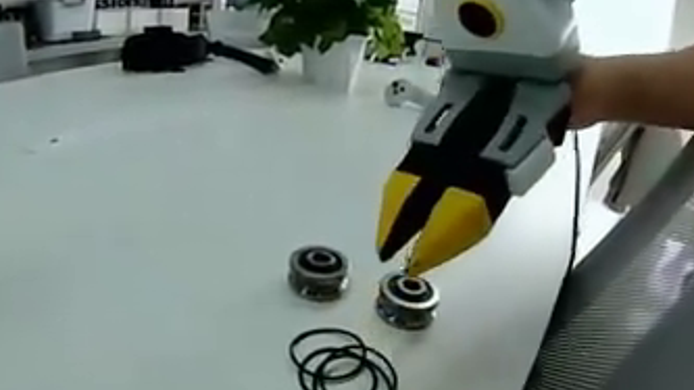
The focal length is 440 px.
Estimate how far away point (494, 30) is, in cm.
20.3
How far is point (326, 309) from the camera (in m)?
0.29
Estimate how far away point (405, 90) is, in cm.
86.8
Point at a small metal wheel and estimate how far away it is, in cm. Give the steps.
Location: (315, 270)
Opposite edges: (288, 274), (347, 274)
Size in pixels = 347 - 288 = 59 px
Actual size ≈ 3.9 cm
Distance from the camera = focal length · actual size / size in pixels = 440 · 3.9 / 59 = 29.1 cm
